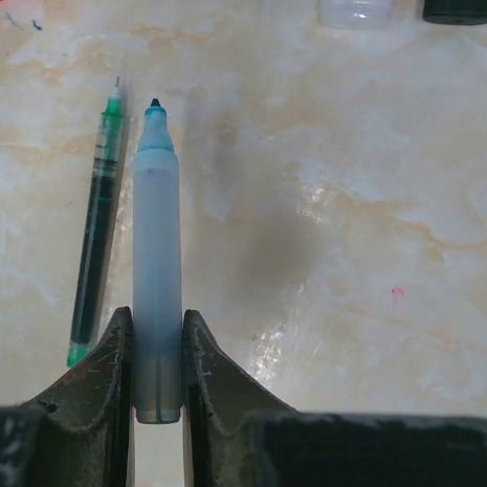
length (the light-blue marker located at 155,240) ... 95mm
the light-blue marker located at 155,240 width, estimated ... 13mm
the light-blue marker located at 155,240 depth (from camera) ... 128mm
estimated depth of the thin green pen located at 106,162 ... 181mm
